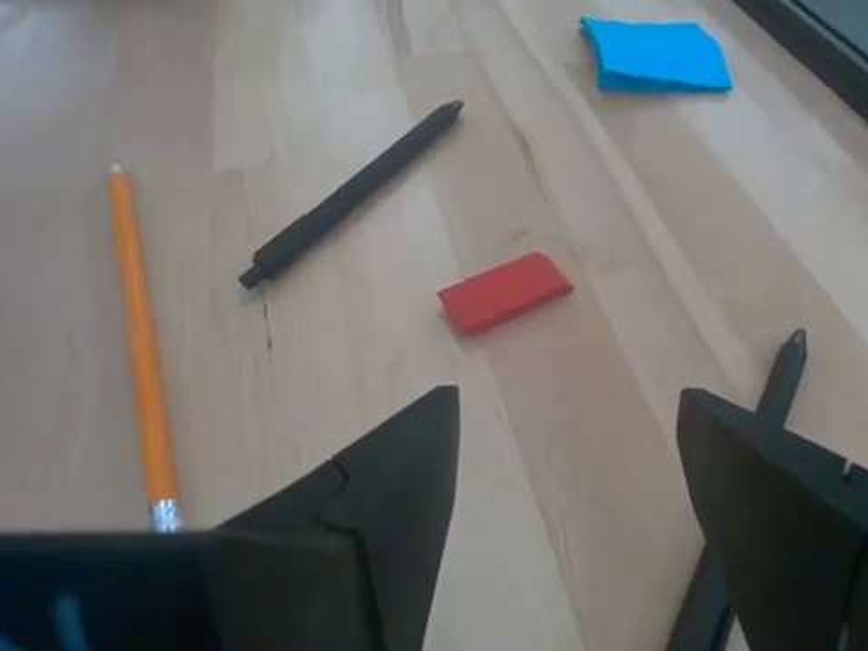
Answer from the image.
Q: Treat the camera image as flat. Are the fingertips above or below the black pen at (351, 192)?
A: The fingertips appear below the black pen at (351, 192) in the camera image.
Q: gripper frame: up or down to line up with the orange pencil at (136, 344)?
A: Go down.
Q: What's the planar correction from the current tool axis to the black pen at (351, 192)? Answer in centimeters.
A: It's 8.3 cm left and 2.0 cm up.
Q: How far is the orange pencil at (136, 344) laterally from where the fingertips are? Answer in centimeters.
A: Estimate: 14.2 cm left.
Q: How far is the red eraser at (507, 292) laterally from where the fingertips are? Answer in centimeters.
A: Estimate: 1.6 cm left.
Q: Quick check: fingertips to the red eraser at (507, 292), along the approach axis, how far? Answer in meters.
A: The red eraser at (507, 292) is 0.116 m ahead.
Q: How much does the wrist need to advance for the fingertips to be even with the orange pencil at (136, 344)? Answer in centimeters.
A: Still 8.8 cm.
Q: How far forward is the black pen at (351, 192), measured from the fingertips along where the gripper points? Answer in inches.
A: 6.2 in from the fingertips.
